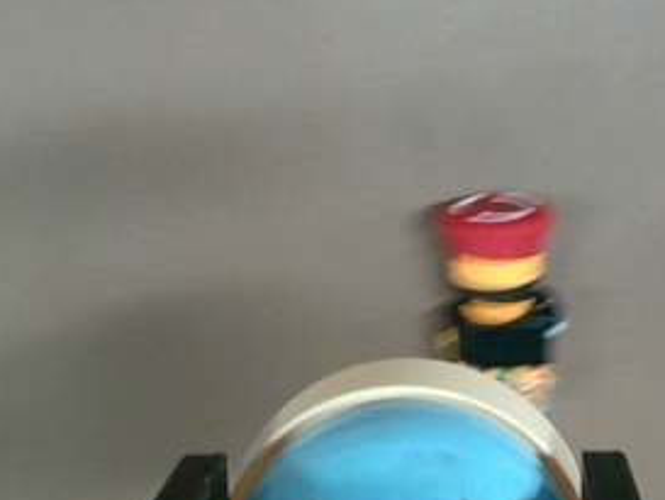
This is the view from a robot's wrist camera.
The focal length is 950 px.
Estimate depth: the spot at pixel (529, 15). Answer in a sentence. From where the picture was taken, the spot at pixel (529, 15) is about 0.313 meters away.
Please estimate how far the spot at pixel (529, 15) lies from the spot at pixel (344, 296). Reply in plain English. Straight-line distance, the spot at pixel (529, 15) to the spot at pixel (344, 296): 0.117 meters.
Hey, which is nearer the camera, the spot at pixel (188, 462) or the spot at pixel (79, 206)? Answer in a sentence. Between the spot at pixel (188, 462) and the spot at pixel (79, 206), the one closer to the camera is the spot at pixel (188, 462).
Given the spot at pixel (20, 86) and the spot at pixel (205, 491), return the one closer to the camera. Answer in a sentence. Looking at the spot at pixel (20, 86) and the spot at pixel (205, 491), what sits nearer the lens is the spot at pixel (205, 491).
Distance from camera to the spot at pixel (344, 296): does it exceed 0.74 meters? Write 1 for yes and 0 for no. 0
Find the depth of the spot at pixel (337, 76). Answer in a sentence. The range from the camera to the spot at pixel (337, 76) is 0.319 meters.
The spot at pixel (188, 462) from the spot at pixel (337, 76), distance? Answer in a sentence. The distance of the spot at pixel (188, 462) from the spot at pixel (337, 76) is about 0.186 meters.
